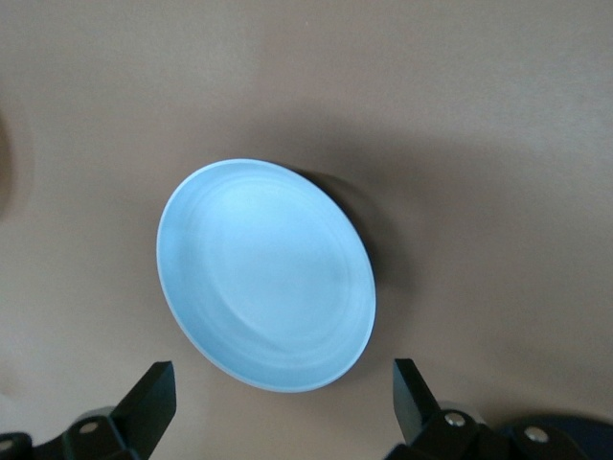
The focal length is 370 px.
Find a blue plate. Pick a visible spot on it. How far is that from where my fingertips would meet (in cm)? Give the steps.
Where the fingertips would meet: at (284, 366), depth ≈ 16.4 cm
Blue plate: at (266, 274), depth ≈ 32.3 cm
Ahead = object depth − fingertip depth = 32.3 − 16.4 = 15.9 cm
Right of the fingertips ≈ -2.6 cm
Down from the fingertips ≈ -2.2 cm
Straight-line distance = √(ahead² + right² + down²) = √(15.9² + (-2.6)² + (-2.2)²) = 16.3 cm
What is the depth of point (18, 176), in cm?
43.9
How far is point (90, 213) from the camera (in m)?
0.404
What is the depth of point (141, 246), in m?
0.385
